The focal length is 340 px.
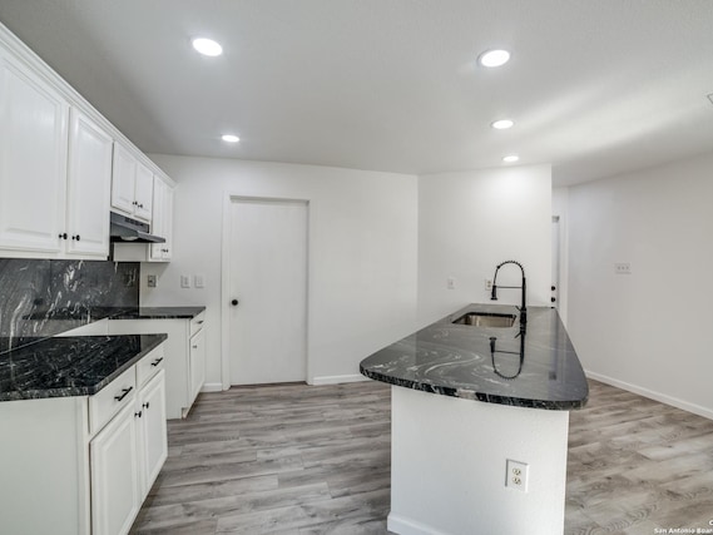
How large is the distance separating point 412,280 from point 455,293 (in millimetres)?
518

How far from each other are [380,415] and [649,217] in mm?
3477

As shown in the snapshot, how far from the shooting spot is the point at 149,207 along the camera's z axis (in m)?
2.79

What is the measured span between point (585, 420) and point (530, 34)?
9.88 feet

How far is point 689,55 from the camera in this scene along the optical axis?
1675 mm

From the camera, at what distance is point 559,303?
4.52m

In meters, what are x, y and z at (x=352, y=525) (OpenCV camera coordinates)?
(-0.02, 1.30, 1.71)

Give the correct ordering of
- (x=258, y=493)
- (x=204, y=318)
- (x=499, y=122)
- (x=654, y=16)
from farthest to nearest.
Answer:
(x=204, y=318)
(x=499, y=122)
(x=258, y=493)
(x=654, y=16)

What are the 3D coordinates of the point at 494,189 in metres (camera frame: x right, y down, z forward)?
(1.52, -0.86, 3.72)

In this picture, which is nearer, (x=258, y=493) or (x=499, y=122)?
(x=258, y=493)

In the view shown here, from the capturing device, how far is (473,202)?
150 inches

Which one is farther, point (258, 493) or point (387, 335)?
point (387, 335)

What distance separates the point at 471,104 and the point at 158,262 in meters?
3.07

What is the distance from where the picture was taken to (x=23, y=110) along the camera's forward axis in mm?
1342

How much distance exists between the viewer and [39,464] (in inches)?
48.1

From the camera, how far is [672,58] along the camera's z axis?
170cm

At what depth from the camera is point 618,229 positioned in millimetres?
3854

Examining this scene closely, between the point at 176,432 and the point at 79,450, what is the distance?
1577mm

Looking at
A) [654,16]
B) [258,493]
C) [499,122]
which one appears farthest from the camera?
[499,122]

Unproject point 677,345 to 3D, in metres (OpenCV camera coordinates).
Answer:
(3.17, 0.76, 3.30)

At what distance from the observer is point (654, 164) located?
3479mm

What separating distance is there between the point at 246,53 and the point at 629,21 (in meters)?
1.77
